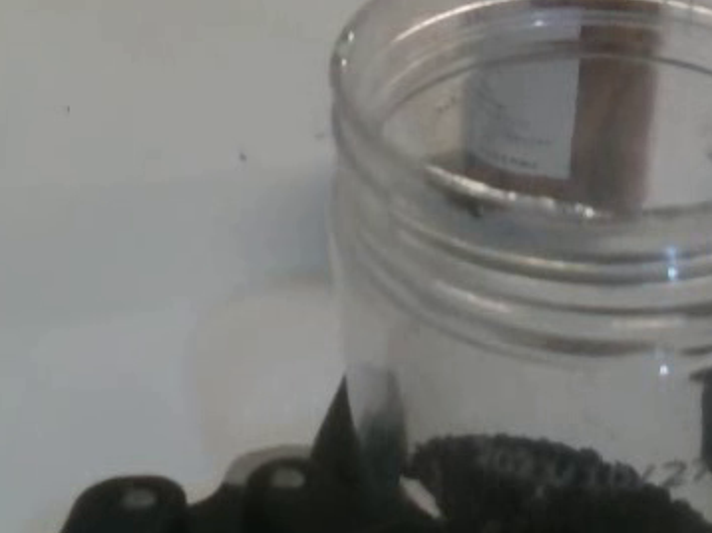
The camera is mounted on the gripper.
**camera to pixel <2, 492> distance pls
A) 26.0 in
B) 12.3 in**
B) 12.3 in

**what is distance of pixel <313, 181> to the camera
A) 15.8 in
B) 9.3 in**
A) 15.8 in

**dist pixel <168, 376> to pixel <335, 364>?
A) 1.2 in
B) 1.9 in**
B) 1.9 in

**Distance of pixel <128, 255> from the lens?
A) 14.9 in
B) 7.5 in**
A) 14.9 in

**What depth would a depth sensor at the camera report for pixel <199, 267>?
A) 30.7 in
B) 3.4 in
C) 14.7 in
D) 7.0 in**
C) 14.7 in

**Estimate, in the real 3D scene, the distance from pixel <2, 492> to pixel <199, 267>.
A) 7.9 in
B) 0.8 in
C) 3.7 in
D) 1.7 in**
C) 3.7 in

